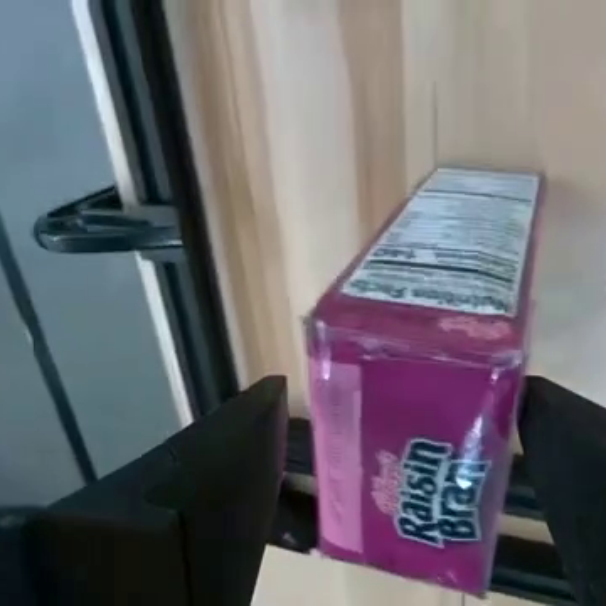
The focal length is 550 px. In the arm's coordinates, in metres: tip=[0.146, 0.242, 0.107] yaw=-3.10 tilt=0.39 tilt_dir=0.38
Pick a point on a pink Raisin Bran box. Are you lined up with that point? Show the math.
Pink Raisin Bran box: at (428, 396)
Spot straight below the gripper: (410, 402)
Gap right in the image ≈ 0.007 m
Gap up in the image ≈ 0.014 m
Image right, in the arm's axes = (cos(yaw), sin(yaw)) = (cos(-3.10), sin(-3.10)) = (-0.999, -0.042)
Image up, in the arm's axes = (-sin(yaw), cos(yaw)) = (0.042, -0.999)
Move = gap right × image right + gap up × image up = 0.007 × (-0.999, -0.042) + 0.014 × (0.042, -0.999) = (-0.006, -0.014) m
Target = tip + move = (0.146, 0.242) + (-0.006, -0.014) = (0.140, 0.228) m
Distance to move = √((-0.006)² + (-0.014)²) = 0.015 m
Lined up (within 0.02 m)? 0.015 < 0.02, so yes
